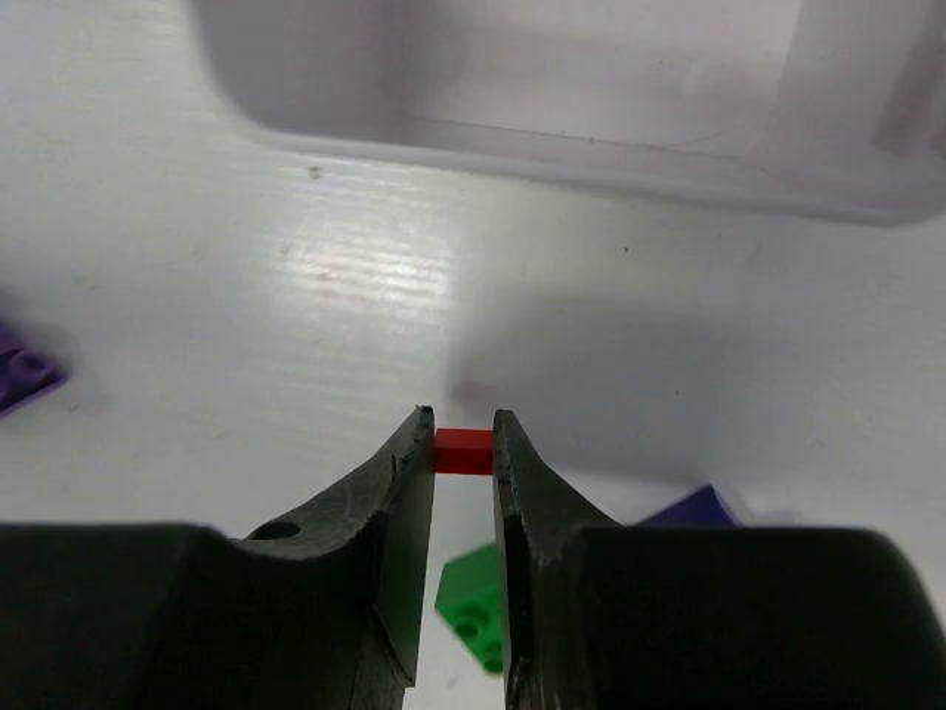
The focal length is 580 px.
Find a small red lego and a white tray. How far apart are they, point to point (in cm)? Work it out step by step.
Small red lego: at (464, 451), depth: about 13.8 cm
White tray: at (445, 132), depth: about 13.7 cm
Offset across the image: about 7.6 cm
Depth offset = 13.8 - 13.7 = 0.1 cm
Total distance = sqrt(offset across the image^2 + depth offset^2) = sqrt(7.6^2 + 0.1^2) = 7.6 cm
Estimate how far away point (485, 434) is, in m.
0.14
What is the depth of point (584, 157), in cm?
13.7
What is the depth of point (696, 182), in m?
0.14
